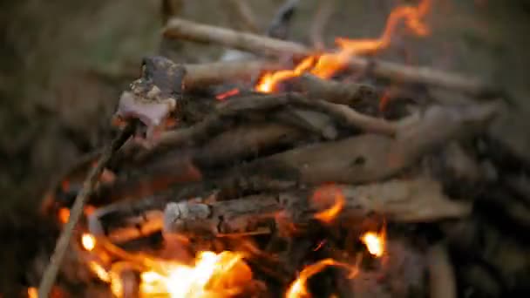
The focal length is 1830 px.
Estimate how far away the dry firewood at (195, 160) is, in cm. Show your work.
Edge pixels: (93, 196), (301, 132)
Physical span ≈ 17.9 cm
Span in the image = √((301 - 93)² + (196 - 132)²) = 218 px
Depth = focal length × physical span / span in the image = 1830 × 17.9 / 218 = 150.3 cm
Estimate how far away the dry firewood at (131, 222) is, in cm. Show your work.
Edge pixels: (86, 221), (166, 201)
Physical span ≈ 6.7 cm
Span in the image = √((166 - 86)² + (221 - 201)²) = 82 px
Depth = focal length × physical span / span in the image = 1830 × 6.7 / 82 = 149.5 cm
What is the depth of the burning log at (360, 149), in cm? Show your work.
Edge pixels: (252, 178), (497, 104)
Physical span ≈ 21.1 cm
Span in the image = √((497 - 252)² + (178 - 104)²) = 256 px
Depth = focal length × physical span / span in the image = 1830 × 21.1 / 256 = 150.8 cm
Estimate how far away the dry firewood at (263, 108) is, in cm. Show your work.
Edge pixels: (157, 138), (396, 124)
Physical span ≈ 19.5 cm
Span in the image = √((396 - 157)² + (138 - 124)²) = 239 px
Depth = focal length × physical span / span in the image = 1830 × 19.5 / 239 = 149.3 cm
